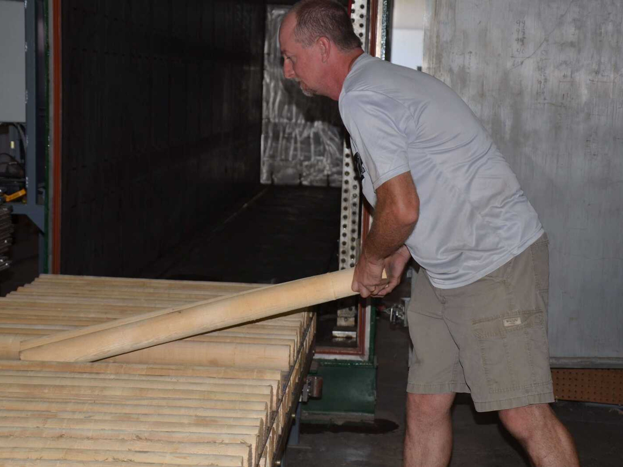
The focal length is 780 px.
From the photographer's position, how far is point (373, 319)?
474cm

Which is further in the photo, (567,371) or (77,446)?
(567,371)

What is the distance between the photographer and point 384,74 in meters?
2.69

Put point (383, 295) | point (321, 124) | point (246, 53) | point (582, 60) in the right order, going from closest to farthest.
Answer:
1. point (383, 295)
2. point (582, 60)
3. point (246, 53)
4. point (321, 124)

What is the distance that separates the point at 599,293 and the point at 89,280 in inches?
113

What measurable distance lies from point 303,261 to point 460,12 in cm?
512

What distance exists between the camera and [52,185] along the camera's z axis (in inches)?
177

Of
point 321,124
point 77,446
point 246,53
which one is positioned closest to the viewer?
point 77,446

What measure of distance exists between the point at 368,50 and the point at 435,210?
191cm

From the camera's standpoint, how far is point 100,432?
2183 mm

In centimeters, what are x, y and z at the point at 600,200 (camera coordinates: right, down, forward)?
(166, -19, 446)

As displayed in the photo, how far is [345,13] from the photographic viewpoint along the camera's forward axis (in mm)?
2823

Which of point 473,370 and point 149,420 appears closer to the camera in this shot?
point 149,420

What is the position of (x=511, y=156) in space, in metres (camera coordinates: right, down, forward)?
(1.13, -0.44, 4.40)

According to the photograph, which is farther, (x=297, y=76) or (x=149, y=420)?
(x=297, y=76)

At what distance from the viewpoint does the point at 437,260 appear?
9.60 ft

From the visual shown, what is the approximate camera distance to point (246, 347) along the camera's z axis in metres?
2.83

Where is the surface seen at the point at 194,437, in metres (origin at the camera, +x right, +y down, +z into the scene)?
(-0.32, 0.56, 2.15)

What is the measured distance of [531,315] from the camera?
2883 mm

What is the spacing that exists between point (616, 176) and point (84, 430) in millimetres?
3392

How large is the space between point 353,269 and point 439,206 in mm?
422

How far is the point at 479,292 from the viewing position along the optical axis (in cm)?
290

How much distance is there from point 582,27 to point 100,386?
3222 mm
